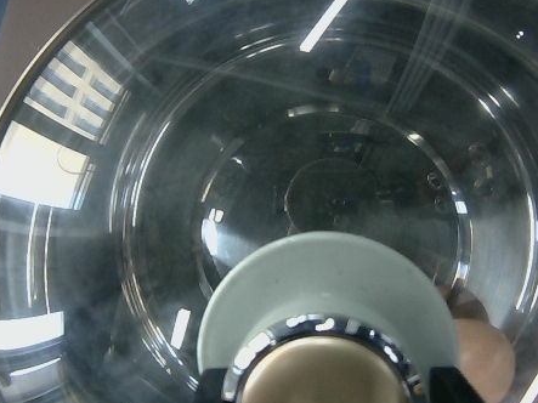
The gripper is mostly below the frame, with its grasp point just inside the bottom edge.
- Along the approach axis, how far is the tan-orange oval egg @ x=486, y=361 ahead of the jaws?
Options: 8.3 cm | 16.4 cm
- 8.3 cm
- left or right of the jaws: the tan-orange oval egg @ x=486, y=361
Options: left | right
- right
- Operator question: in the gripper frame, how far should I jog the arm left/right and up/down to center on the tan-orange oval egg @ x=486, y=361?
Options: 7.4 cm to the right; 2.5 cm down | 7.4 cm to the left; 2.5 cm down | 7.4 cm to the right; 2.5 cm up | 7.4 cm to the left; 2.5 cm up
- 7.4 cm to the right; 2.5 cm down
